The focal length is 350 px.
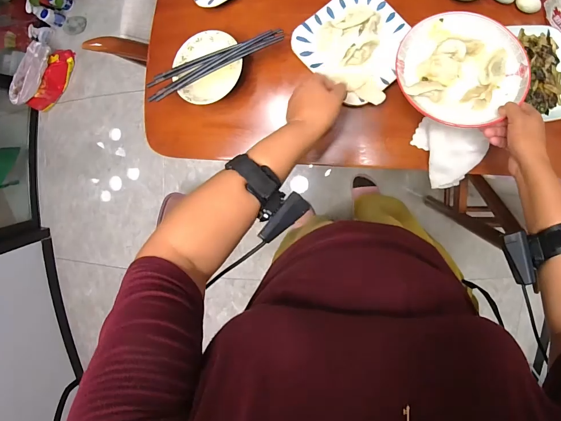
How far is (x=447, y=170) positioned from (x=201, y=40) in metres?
0.48

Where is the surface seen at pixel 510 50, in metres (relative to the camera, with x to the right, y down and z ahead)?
(0.335, -0.246, 0.407)

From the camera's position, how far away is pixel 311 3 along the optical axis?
550 millimetres

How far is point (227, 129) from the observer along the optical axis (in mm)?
615

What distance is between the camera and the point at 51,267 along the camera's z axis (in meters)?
1.59

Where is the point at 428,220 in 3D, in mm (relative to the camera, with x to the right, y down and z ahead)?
(593, 43, 1333)

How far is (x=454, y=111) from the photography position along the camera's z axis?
1.460 feet

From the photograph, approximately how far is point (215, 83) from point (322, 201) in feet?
2.79

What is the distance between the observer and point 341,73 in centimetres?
56.2

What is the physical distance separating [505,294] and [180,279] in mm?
1591

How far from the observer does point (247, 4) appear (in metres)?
0.57

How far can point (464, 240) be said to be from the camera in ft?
4.36

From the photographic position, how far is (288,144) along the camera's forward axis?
16.29 inches

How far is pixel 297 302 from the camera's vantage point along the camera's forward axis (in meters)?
0.33

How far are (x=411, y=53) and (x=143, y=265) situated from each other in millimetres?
474

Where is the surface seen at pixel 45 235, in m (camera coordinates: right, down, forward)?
(-1.311, 0.146, 1.604)
